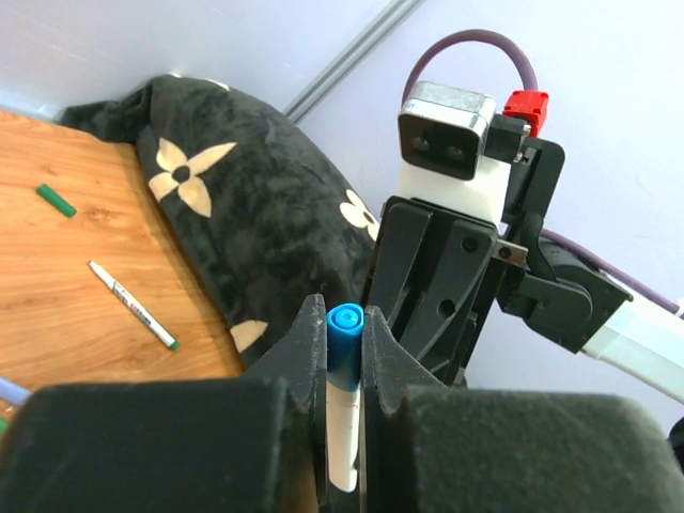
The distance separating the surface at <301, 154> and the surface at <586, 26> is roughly 50.3 cm.
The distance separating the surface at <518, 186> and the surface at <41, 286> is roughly 42.1 cm.
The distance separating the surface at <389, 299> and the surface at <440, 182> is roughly 6.9 cm.
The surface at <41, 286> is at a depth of 38.6 cm.
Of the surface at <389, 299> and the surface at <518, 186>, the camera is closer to the surface at <389, 299>.
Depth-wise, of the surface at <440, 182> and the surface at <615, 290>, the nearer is the surface at <440, 182>.
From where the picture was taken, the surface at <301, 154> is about 60.6 cm away.
